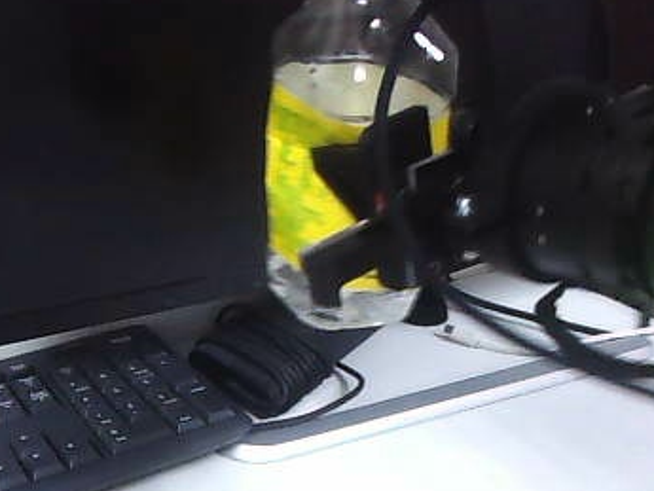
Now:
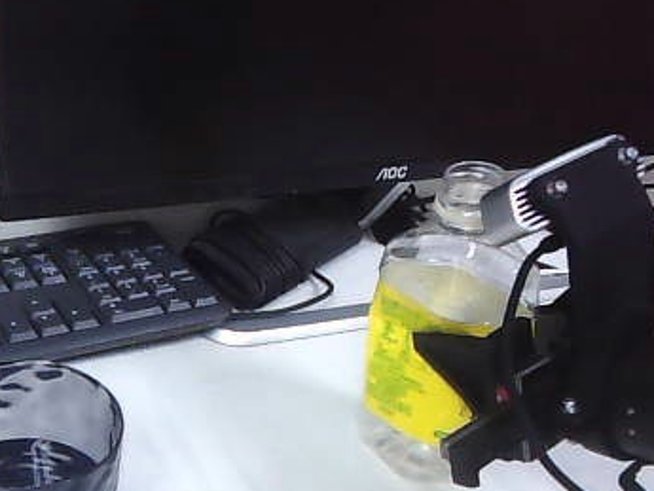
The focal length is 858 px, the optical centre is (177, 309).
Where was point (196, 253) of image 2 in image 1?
[203, 357]
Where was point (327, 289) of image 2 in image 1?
[356, 383]
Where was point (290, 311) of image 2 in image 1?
[319, 415]
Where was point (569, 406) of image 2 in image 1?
moved
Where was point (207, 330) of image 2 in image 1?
[226, 448]
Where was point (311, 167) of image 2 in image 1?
hidden
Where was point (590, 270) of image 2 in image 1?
moved
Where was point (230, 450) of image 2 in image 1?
out of view
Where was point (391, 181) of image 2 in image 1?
hidden
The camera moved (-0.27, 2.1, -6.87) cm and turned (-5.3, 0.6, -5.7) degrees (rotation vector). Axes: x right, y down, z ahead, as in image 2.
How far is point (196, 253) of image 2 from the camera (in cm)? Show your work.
Same point in image 1: (203, 357)
Lens distortion: small
Corrected for the turn = (203, 357) rotated by (5.3, -0.6, 5.7) degrees = (193, 280)
Parallax in y = 280 − 253 = 27 px
Pixels from centre = 280 − 309 = -29 px
Depth = (focal length × move down − pixels from centre × move ahead) / parallax = (858 × 2.1 − (-29) × (-6.87)) / 27 = (1801.8 − 199.23) / 27 = 1602.57 / 27 = 59.4 cm
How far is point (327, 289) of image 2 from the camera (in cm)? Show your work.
Same point in image 1: (356, 383)
Lens distortion: small
Corrected for the turn = (356, 383) rotated by (5.3, -0.6, 5.7) degrees = (342, 320)
Parallax in y = 320 − 289 = 31 px
Pixels from centre = 320 − 309 = 11 px
Depth = (focal length × move down − pixels from centre × move ahead) / parallax = (858 × 2.1 − 11 × (-6.87)) / 31 = (1801.8 − (-75.57)) / 31 = 1877.37 / 31 = 60.6 cm
